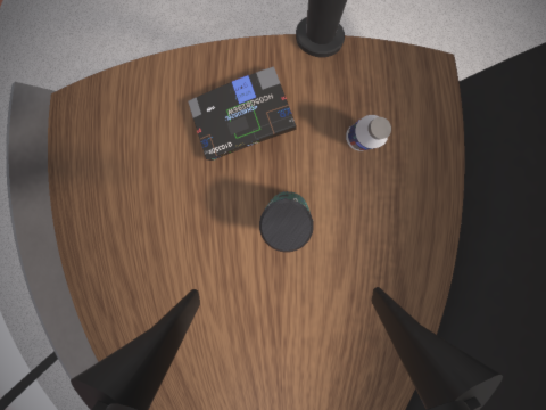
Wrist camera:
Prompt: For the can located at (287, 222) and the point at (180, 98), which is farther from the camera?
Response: The point at (180, 98).

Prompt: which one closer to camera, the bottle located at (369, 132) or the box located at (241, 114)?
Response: The bottle.

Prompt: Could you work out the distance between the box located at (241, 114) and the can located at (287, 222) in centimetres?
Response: 19.4 cm.

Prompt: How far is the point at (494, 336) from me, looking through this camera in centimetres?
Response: 36.0 cm.

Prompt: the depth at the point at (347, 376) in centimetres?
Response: 48.6 cm.

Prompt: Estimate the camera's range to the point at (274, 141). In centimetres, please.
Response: 41.7 cm.

